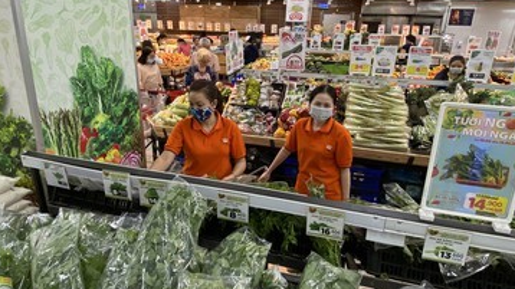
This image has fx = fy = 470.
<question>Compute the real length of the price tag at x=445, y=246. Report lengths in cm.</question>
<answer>approximately 10.2 centimeters</answer>
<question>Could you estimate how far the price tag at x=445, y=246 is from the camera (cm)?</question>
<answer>approximately 110.4 centimeters</answer>
